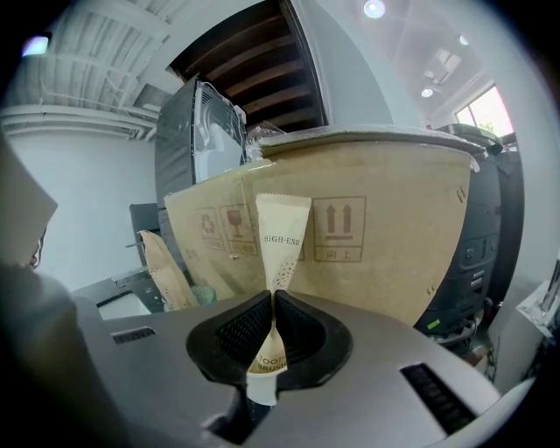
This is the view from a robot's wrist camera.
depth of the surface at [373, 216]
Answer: roughly 10.4 cm
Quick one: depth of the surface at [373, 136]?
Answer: roughly 8.2 cm
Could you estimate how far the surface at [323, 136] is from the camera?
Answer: roughly 9.4 cm
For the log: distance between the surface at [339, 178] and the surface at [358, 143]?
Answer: roughly 3.4 cm
